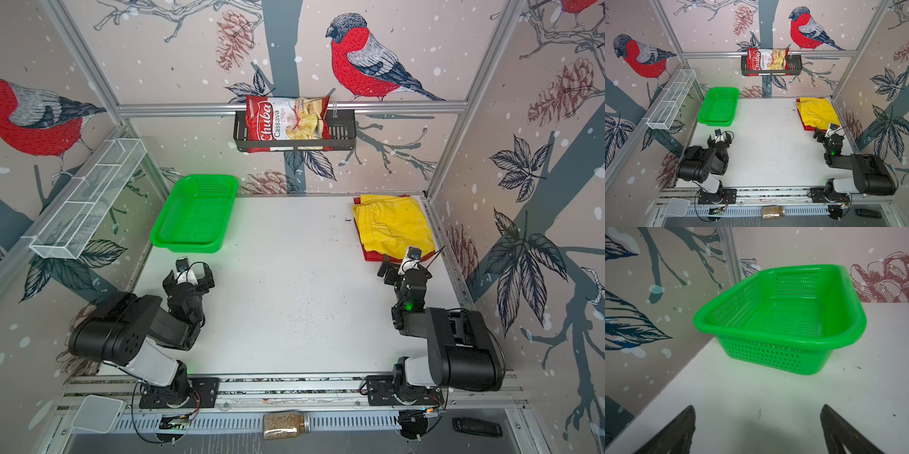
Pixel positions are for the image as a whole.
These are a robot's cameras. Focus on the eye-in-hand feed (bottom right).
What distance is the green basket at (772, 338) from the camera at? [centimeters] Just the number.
15.0
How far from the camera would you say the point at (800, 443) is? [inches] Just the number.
5.9
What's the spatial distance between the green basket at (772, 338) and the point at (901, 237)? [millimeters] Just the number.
455
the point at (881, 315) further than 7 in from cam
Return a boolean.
true
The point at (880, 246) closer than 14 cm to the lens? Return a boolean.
false
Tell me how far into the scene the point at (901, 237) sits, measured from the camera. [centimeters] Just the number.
31.7
